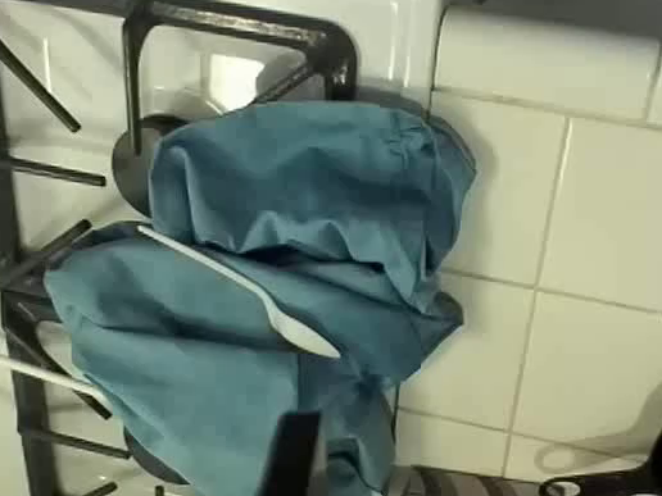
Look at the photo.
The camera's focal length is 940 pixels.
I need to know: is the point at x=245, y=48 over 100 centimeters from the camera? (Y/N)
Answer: N
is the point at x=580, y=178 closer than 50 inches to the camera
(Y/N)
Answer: Y
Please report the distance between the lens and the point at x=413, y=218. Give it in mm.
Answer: 540
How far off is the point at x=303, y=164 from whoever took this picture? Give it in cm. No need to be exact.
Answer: 56
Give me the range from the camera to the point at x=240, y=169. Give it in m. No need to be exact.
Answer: 0.57
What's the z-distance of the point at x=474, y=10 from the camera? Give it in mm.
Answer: 539
